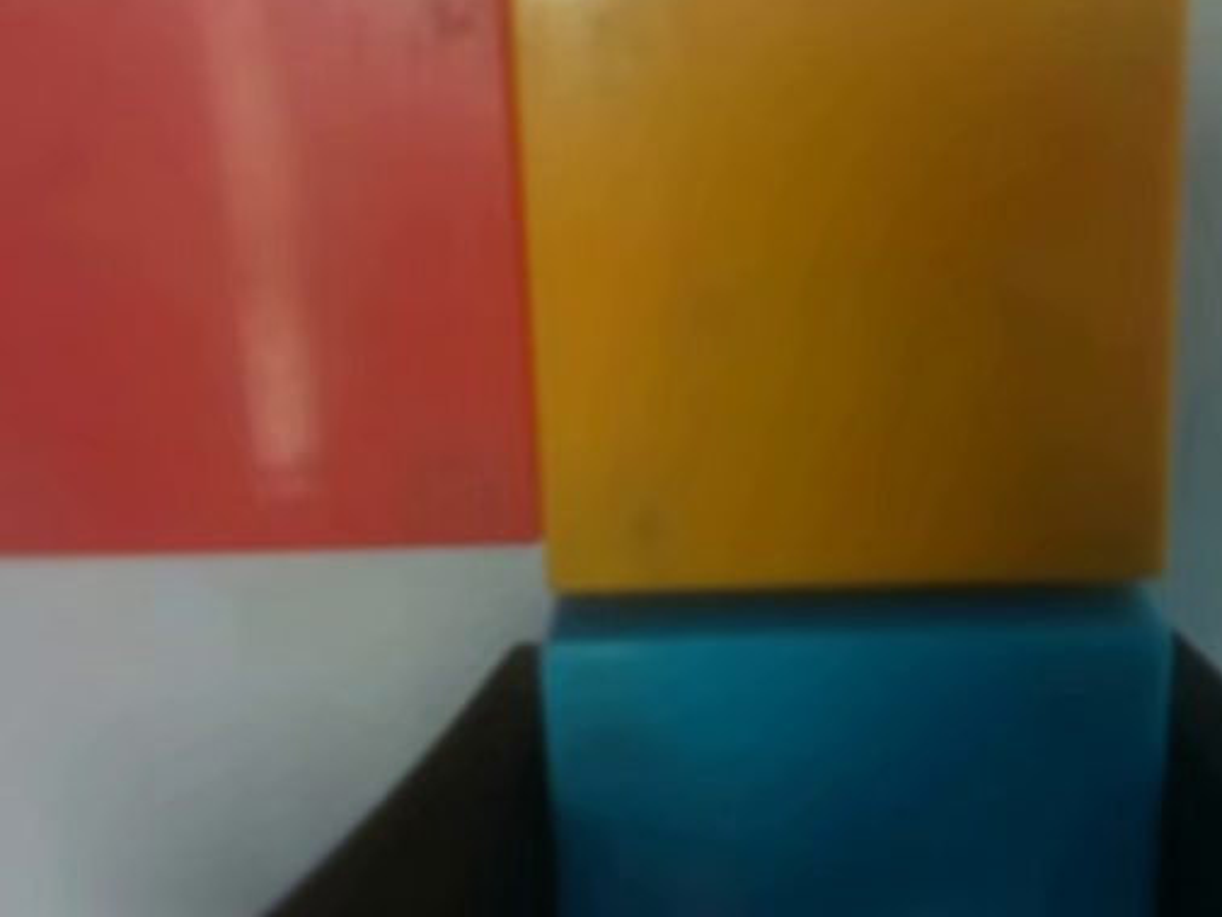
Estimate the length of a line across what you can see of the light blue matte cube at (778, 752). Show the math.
Real span ≈ 4.0 cm
Edges: (548, 752), (1165, 752)
Span in the image = 1165 - 548 = 617 px
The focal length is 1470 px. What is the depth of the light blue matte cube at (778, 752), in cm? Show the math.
Distance = focal length * real span / span in the image = 1470 * 4.0 / 617 = 9.5 cm
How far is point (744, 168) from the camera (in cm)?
9.6
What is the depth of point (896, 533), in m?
0.102
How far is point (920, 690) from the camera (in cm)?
9.5
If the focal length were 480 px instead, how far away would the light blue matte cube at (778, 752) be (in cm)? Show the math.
Distance = focal length * real span / span in the image = 480 * 4.0 / 617 = 3.1 cm
